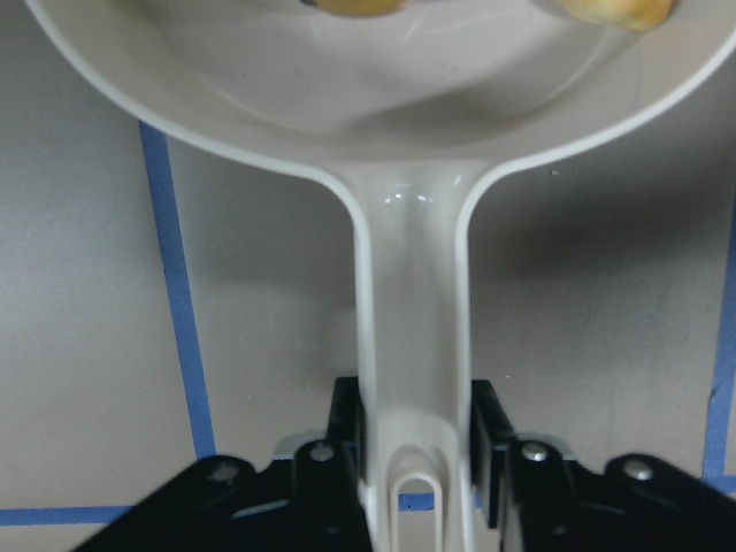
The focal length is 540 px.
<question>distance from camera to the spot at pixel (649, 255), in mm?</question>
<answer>It's roughly 226 millimetres from the lens.</answer>
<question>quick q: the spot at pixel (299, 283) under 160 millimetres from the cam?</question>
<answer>No.</answer>
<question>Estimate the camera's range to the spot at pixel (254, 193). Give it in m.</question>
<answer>0.219 metres or so.</answer>
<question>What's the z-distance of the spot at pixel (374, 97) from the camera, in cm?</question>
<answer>I'd estimate 19.1 centimetres.</answer>
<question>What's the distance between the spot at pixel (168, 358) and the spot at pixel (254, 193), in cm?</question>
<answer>8.4 centimetres</answer>
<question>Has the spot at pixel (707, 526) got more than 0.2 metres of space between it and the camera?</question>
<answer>No.</answer>
